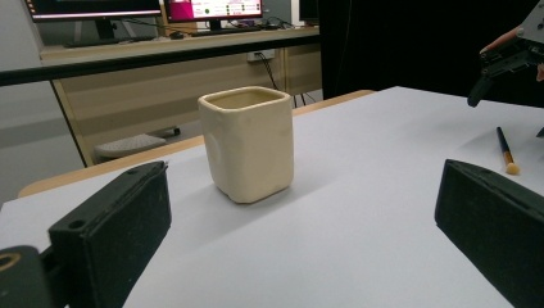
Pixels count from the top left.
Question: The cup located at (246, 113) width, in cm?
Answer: 9.4 centimetres

